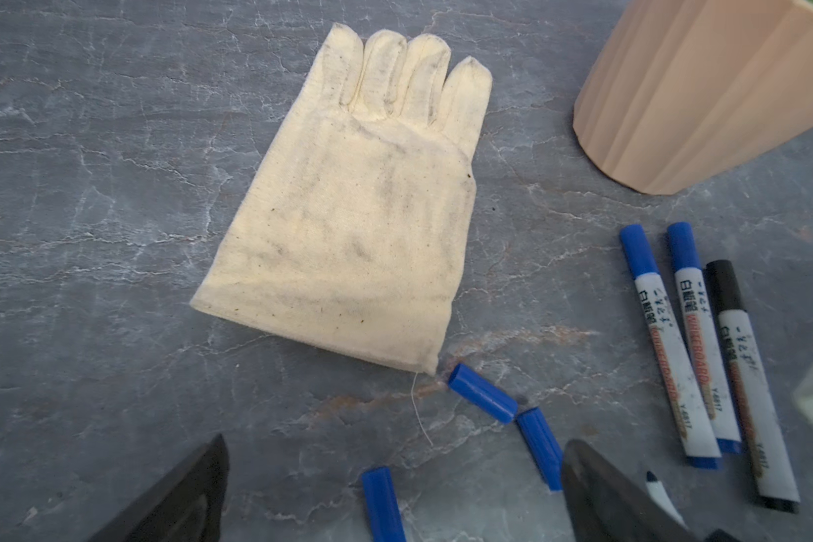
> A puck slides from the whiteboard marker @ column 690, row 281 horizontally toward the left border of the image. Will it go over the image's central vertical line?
Yes.
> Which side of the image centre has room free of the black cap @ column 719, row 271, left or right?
Left.
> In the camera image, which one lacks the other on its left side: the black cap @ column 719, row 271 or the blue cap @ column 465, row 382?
The blue cap.
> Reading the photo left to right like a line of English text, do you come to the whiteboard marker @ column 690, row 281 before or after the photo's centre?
After.
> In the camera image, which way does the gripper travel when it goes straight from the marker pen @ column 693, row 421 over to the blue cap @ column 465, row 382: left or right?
Left.
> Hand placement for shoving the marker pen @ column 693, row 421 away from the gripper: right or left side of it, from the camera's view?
Left.
